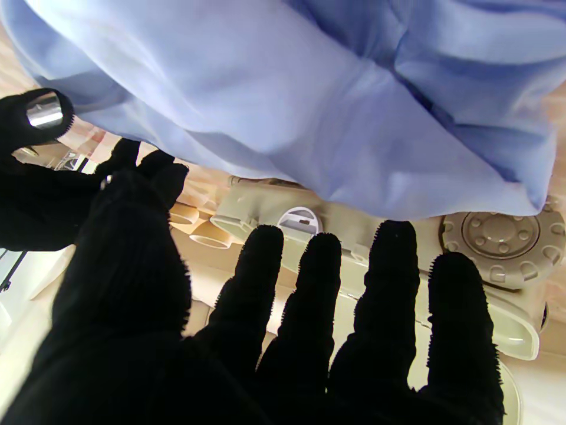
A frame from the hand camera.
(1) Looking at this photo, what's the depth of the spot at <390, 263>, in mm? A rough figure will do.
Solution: About 118 mm.
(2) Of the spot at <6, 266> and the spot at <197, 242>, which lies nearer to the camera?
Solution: The spot at <197, 242>.
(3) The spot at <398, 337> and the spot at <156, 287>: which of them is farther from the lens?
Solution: The spot at <398, 337>.
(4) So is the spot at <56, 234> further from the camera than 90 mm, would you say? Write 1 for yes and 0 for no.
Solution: 1
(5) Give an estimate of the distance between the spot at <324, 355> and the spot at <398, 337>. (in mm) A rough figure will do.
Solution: About 23 mm.
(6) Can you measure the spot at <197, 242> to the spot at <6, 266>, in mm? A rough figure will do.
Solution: About 1526 mm.
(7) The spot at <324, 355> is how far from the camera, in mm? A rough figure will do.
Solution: About 104 mm.
